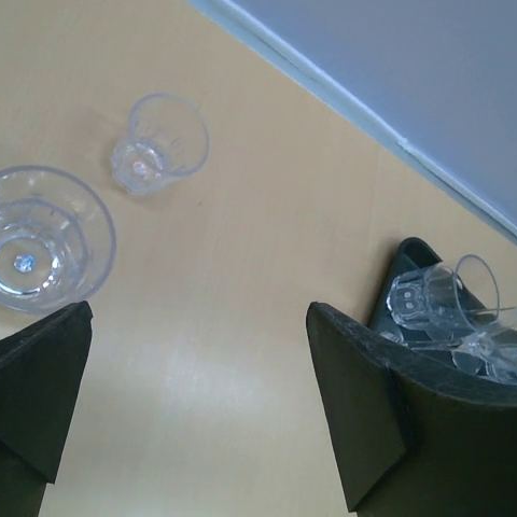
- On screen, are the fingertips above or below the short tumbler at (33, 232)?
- In the shot, the fingertips are below the short tumbler at (33, 232).
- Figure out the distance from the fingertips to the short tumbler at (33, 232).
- It's 212 millimetres.
